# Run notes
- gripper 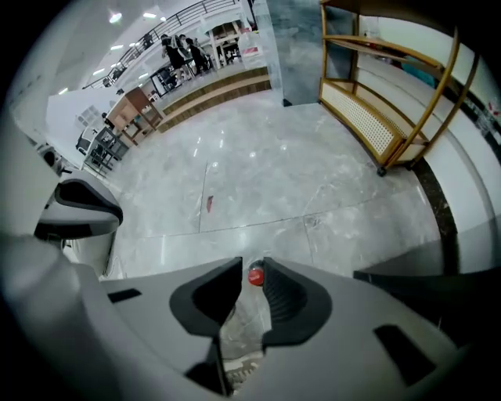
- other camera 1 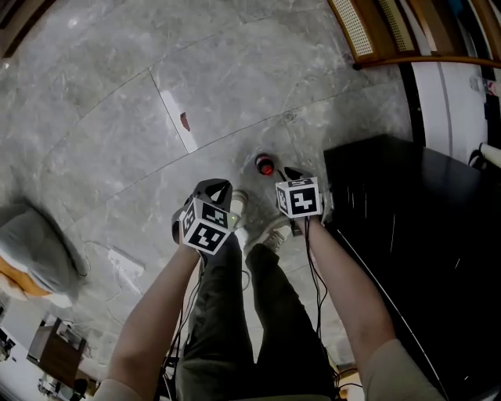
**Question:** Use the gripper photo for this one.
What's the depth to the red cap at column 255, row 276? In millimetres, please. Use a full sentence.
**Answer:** The red cap at column 255, row 276 sits 195 millimeters from the camera.

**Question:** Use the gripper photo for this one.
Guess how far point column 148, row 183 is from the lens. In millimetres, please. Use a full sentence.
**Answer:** The camera sees point column 148, row 183 at a depth of 766 millimeters.

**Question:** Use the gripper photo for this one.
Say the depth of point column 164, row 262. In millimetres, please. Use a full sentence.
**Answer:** The camera sees point column 164, row 262 at a depth of 452 millimeters.

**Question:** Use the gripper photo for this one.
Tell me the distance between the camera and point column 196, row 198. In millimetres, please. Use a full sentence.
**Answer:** Point column 196, row 198 appears at a camera distance of 549 millimeters.

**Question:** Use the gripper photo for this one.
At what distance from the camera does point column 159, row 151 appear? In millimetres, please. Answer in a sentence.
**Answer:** The distance between the camera and point column 159, row 151 comes out to 953 millimeters.

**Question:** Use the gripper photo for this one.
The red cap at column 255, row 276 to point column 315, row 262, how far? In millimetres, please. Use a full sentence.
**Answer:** A string stretched from the red cap at column 255, row 276 to point column 315, row 262 would measure 240 millimeters.

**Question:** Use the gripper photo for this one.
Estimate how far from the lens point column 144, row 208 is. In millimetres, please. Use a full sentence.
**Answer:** Seen from the camera, point column 144, row 208 lies at a depth of 647 millimeters.

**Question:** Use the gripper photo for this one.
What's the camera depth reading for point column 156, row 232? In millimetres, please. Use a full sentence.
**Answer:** Point column 156, row 232 lies at roughly 531 millimeters from the camera.

